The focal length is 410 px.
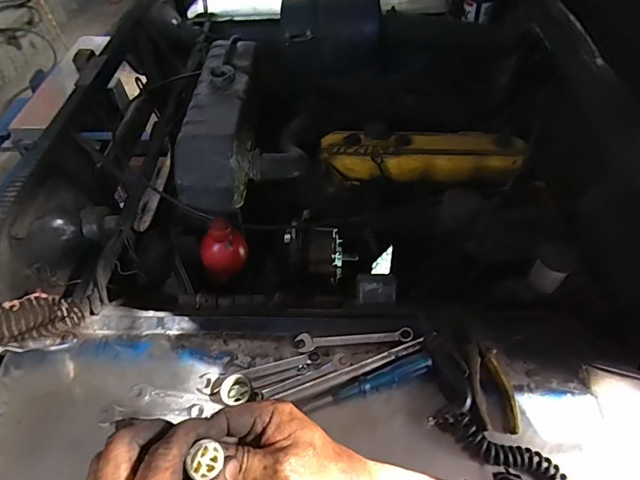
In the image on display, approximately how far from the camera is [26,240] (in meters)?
0.635

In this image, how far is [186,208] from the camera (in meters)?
0.796

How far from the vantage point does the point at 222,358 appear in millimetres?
589

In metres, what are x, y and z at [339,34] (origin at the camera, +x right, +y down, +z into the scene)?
(0.048, -0.513, 1.019)

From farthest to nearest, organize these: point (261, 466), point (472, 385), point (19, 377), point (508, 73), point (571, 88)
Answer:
1. point (508, 73)
2. point (571, 88)
3. point (19, 377)
4. point (472, 385)
5. point (261, 466)

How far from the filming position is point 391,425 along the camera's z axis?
0.536m

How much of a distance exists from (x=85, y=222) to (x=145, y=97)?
550mm

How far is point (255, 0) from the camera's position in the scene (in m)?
1.432

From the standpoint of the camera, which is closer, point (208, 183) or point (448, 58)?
point (208, 183)

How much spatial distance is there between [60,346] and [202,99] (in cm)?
52.8

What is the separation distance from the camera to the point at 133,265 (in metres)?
0.766

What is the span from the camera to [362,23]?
1016 millimetres

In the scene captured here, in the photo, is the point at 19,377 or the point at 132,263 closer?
the point at 19,377

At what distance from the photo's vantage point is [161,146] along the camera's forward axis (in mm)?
901

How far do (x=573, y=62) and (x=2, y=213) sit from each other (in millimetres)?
995

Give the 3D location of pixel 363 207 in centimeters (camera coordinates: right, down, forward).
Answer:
(10.6, -8.0, 99.1)

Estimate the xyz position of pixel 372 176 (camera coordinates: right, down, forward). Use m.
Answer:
(0.122, -0.148, 0.948)

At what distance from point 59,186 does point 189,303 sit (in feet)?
1.005

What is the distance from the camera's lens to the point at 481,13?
1177mm

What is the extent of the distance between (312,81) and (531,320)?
0.748 metres

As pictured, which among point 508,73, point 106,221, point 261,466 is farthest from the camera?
point 508,73

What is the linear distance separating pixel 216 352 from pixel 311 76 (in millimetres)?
741

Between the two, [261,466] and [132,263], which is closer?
[261,466]
